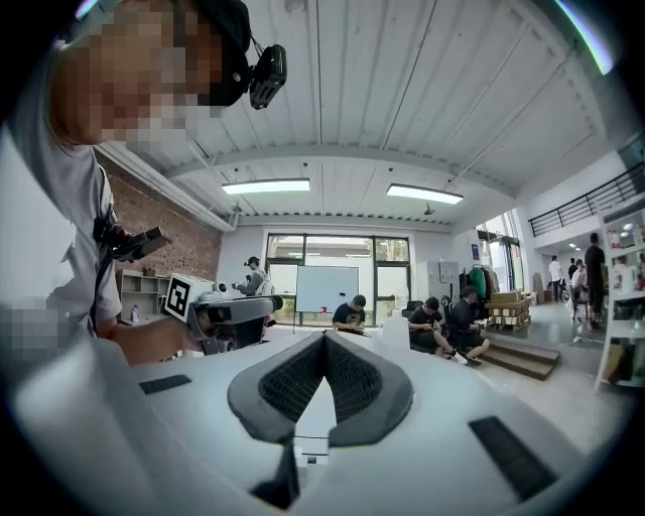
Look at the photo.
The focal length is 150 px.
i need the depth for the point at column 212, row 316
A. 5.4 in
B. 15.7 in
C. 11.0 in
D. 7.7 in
D

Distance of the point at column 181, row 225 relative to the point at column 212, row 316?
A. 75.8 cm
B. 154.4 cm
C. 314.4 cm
C

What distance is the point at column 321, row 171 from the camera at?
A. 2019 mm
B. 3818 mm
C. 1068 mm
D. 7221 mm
A

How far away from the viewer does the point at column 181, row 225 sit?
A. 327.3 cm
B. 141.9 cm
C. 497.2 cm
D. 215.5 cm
D

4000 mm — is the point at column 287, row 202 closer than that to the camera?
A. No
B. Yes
B

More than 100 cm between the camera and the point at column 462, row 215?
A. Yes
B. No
A

